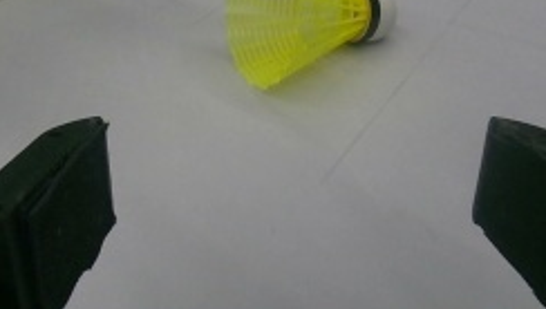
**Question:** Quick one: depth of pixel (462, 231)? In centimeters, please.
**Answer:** About 16.8 centimeters from the camera.

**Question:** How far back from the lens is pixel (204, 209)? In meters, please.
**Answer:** Looks like 0.177 meters.

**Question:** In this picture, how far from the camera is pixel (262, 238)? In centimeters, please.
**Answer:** The camera is 16.8 centimeters from pixel (262, 238).

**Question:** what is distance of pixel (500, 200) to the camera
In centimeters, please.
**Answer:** That's 9.8 centimeters.

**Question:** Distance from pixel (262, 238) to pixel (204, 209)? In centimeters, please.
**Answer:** 2.5 centimeters

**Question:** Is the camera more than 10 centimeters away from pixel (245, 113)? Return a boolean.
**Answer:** true

